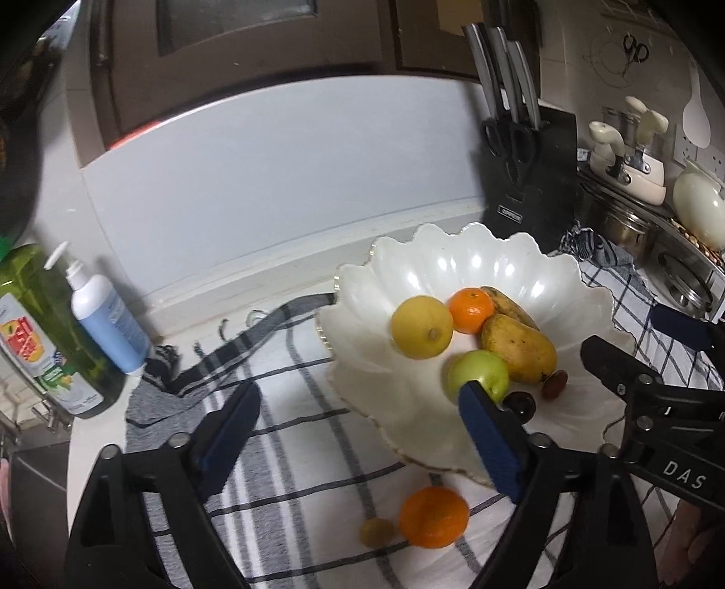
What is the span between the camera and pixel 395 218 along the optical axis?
0.365 meters

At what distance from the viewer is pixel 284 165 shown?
0.882 feet

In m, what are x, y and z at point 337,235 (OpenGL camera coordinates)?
(-0.027, 0.091, -0.346)

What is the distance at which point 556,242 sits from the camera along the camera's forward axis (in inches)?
13.92

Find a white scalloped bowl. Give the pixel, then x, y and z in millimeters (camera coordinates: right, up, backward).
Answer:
(453, 267), at (109, 47, -306)

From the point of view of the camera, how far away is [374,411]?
6.81 inches

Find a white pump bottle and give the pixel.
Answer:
[108, 317]

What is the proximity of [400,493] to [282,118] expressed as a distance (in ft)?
1.169

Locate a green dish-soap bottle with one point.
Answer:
[40,335]

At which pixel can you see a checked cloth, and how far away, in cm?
(294, 408), 23.1 cm

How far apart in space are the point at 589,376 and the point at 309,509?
26.4 centimetres

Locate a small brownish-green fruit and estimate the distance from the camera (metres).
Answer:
(375, 530), 0.138 metres

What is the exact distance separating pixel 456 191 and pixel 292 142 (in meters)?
0.251

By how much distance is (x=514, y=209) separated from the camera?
323 millimetres

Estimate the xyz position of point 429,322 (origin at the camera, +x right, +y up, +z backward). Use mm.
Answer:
(57, -12, -223)

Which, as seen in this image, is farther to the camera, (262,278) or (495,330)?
(262,278)

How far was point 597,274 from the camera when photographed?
0.326 metres

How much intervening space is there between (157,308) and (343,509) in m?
0.314

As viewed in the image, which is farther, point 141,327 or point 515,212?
point 515,212

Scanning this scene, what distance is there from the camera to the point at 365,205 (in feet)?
1.119

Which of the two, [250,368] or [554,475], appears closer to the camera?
[554,475]

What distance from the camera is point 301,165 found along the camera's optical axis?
0.277 metres
